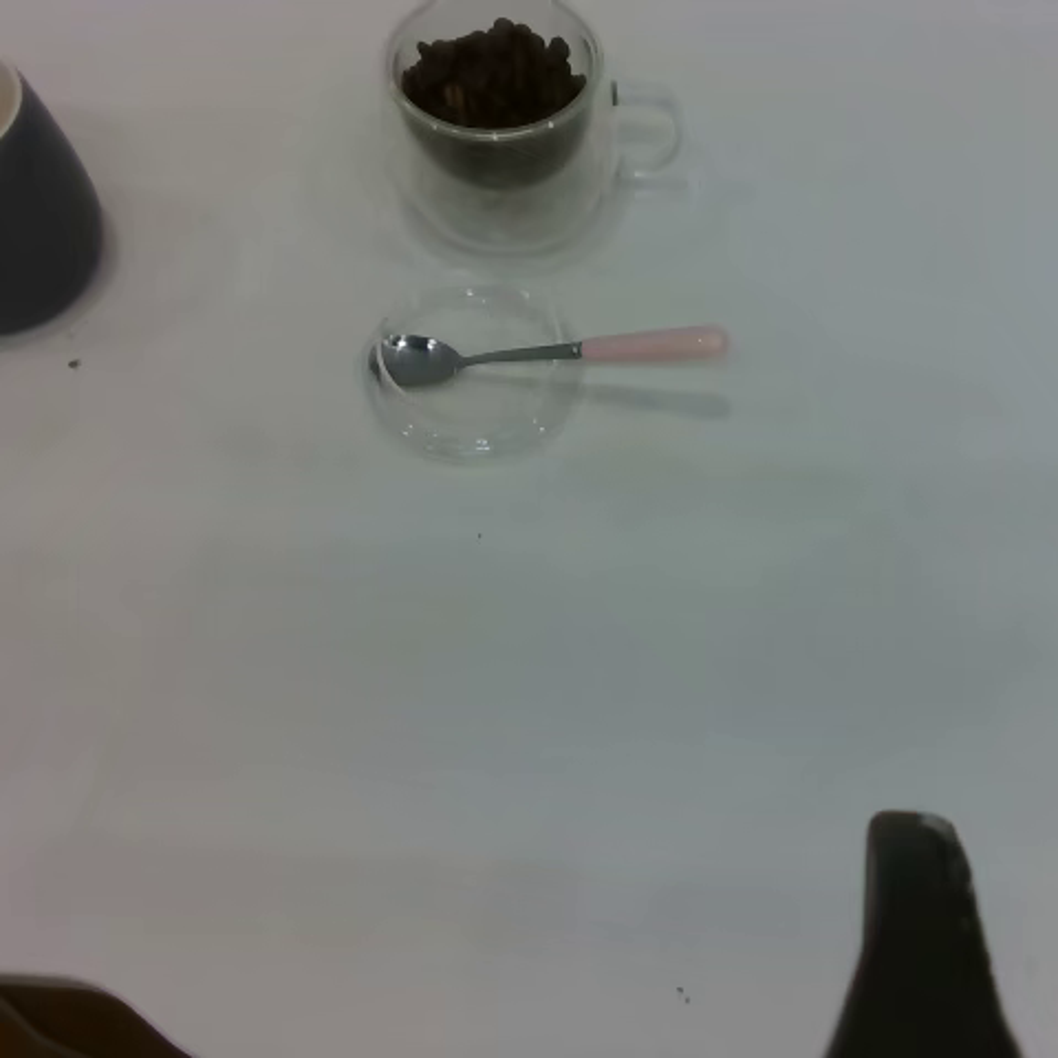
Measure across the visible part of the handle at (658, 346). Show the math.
Physical span ≈ 6.0 cm
Endpoints: (582, 353), (727, 340)
Span in pixels = √((727 - 582)² + (353 - 340)²) = 146 px
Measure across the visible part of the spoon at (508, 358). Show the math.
Physical span ≈ 13.9 cm
Endpoints: (382, 362), (724, 352)
Span in pixels = √((724 - 382)² + (362 - 352)²) = 342 px
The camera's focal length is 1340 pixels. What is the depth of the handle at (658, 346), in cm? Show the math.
Depth = focal length × physical span / span in pixels = 1340 × 6.0 / 146 = 55.1 cm
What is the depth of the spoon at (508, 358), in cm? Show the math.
Depth = focal length × physical span / span in pixels = 1340 × 13.9 / 342 = 54.5 cm
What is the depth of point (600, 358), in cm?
55.2
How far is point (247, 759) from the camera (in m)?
0.466
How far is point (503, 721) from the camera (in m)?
0.476
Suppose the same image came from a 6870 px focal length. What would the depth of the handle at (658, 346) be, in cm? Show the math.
Depth = focal length × physical span / span in pixels = 6870 × 6.0 / 146 = 282.3 cm
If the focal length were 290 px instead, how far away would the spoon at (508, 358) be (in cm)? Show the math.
Depth = focal length × physical span / span in pixels = 290 × 13.9 / 342 = 11.8 cm
